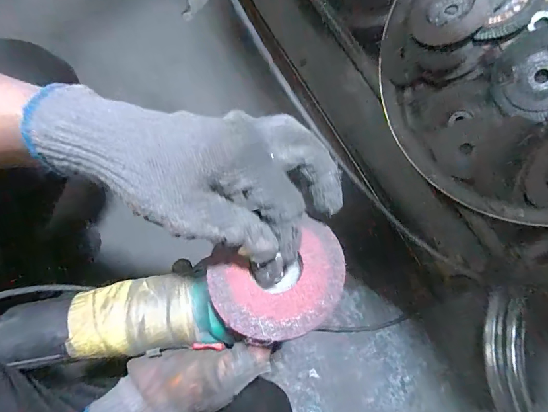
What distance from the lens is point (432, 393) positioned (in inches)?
23.05

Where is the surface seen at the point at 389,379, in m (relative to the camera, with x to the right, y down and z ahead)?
(0.191, 0.286, 0.600)

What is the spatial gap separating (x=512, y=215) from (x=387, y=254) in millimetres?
269

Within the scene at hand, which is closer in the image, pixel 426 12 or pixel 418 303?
pixel 426 12

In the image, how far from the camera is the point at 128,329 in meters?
0.287

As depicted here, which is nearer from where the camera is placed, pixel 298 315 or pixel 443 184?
pixel 298 315

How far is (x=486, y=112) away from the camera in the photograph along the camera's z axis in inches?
16.21

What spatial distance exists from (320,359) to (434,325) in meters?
0.199

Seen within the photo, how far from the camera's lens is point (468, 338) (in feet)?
1.926

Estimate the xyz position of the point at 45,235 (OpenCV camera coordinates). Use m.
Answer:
(-0.349, 0.044, 0.587)

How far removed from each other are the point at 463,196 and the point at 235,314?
0.313 meters

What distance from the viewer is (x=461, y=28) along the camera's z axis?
15.36 inches

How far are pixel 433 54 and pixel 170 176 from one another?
14.26 inches

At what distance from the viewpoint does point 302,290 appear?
0.249 metres

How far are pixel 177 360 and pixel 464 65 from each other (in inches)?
16.84

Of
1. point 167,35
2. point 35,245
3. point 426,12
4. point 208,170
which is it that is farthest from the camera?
point 167,35

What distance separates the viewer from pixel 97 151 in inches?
8.00

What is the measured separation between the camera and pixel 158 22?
0.800 m

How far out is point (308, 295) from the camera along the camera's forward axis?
0.810ft

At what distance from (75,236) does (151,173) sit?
482 millimetres

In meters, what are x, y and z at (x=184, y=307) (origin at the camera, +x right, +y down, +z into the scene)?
(-0.068, 0.077, 0.287)

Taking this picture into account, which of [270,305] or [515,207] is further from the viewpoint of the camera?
[515,207]

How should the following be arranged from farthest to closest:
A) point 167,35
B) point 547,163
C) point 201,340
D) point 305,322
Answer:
point 167,35 > point 547,163 > point 201,340 > point 305,322
